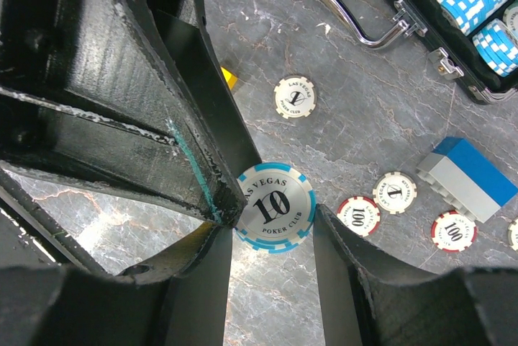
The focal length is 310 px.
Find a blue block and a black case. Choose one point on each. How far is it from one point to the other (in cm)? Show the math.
Blue block: at (455, 147), depth ≈ 24.9 cm
Black case: at (459, 64), depth ≈ 23.5 cm
Difference in the image plane ≈ 6.2 cm
Depth difference = 24.9 - 23.5 = 1.4 cm
Distance = √(difference in the image plane² + depth difference²) = √(6.2² + 1.4²) = 6.4 cm
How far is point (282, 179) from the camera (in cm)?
13.9
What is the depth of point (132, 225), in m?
0.321
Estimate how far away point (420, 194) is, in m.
0.288
